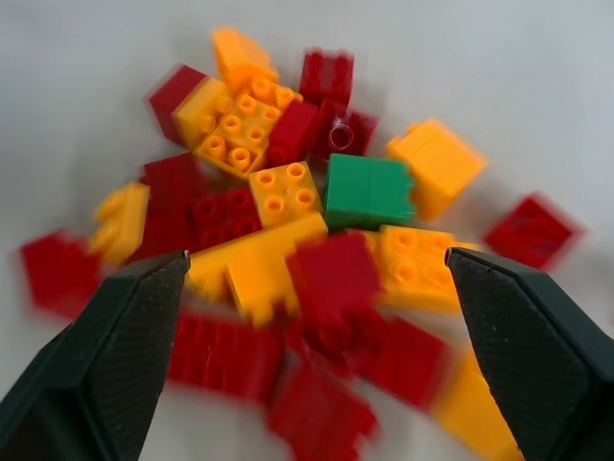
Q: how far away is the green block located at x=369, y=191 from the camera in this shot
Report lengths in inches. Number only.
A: 6.4
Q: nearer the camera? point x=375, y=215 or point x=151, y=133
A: point x=375, y=215
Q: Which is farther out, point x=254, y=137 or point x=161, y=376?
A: point x=254, y=137
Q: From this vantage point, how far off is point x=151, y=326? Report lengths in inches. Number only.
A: 3.0
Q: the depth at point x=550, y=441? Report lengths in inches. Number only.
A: 2.6
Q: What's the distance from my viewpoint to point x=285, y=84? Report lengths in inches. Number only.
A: 8.9
